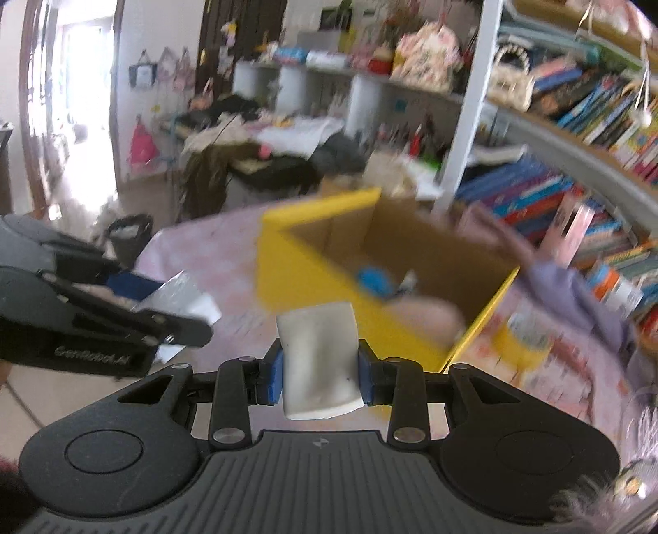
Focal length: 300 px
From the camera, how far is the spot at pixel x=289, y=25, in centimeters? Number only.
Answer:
118.3
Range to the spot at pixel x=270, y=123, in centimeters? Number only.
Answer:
85.4
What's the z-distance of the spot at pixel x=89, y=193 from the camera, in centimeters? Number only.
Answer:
201.5
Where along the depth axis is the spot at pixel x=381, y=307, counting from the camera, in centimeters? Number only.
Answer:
23.1
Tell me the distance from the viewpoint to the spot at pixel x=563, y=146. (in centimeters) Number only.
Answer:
50.4
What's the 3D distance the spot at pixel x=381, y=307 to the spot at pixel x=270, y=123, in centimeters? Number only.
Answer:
81.4
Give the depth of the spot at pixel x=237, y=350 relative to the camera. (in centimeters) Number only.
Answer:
31.6
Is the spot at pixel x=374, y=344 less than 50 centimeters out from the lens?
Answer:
Yes.
